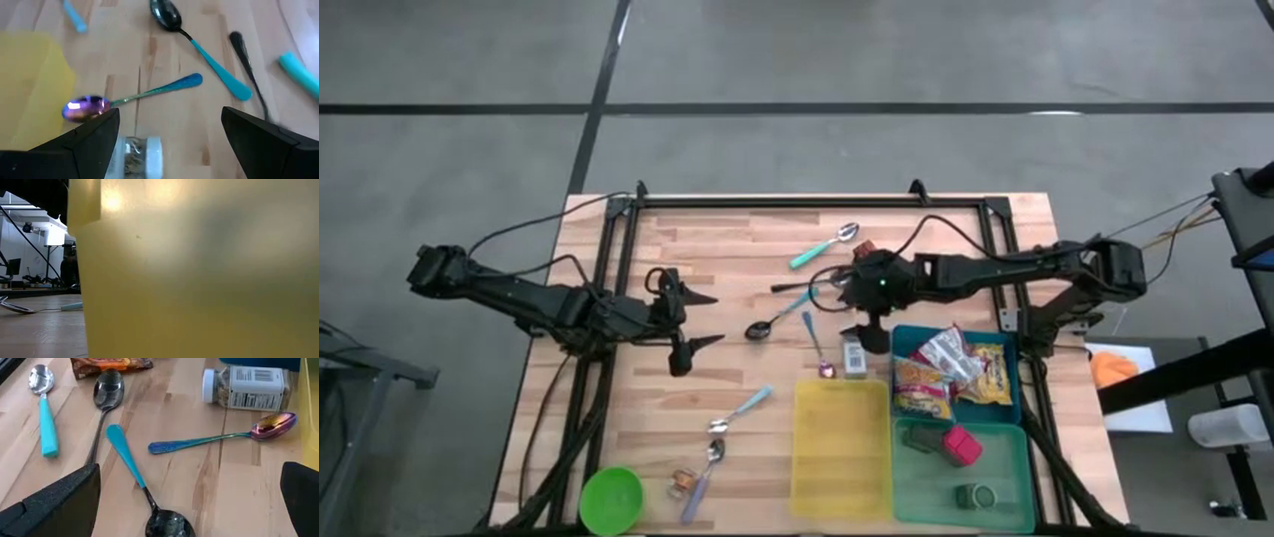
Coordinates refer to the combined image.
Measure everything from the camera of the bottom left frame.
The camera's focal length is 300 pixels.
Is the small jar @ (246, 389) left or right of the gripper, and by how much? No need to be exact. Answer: 9 cm to the right
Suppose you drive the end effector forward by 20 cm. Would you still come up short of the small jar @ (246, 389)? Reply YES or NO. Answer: YES
